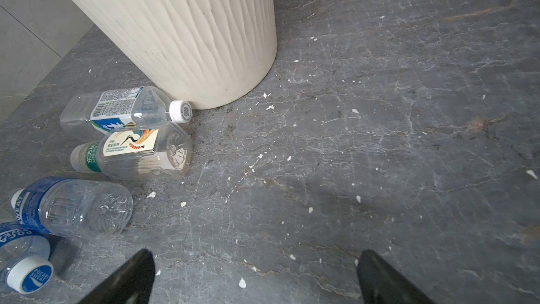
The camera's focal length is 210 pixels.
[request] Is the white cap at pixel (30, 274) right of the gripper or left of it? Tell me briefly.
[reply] Should be left.
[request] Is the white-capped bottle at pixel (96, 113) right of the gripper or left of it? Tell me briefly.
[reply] Should be left.
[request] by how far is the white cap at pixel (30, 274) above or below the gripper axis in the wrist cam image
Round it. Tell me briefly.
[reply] I'd say 14 centimeters down.
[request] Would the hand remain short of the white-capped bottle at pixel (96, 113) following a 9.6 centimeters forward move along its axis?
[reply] Yes
